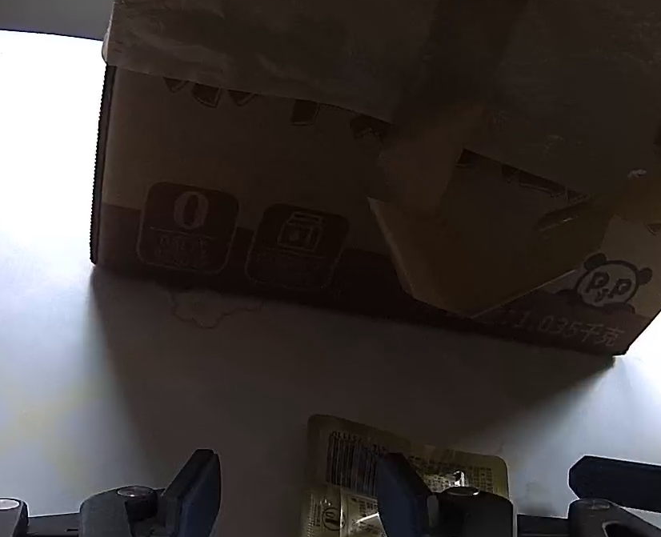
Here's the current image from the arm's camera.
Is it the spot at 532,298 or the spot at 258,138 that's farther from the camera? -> The spot at 532,298, by depth.
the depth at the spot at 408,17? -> Close to 180 mm.
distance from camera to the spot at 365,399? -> I'd say 240 mm.
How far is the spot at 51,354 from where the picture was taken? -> It's 205 mm away.
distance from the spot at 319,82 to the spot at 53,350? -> approx 137 mm
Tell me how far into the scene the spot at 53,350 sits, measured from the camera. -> That's 207 mm.
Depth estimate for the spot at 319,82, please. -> Approximately 194 mm.
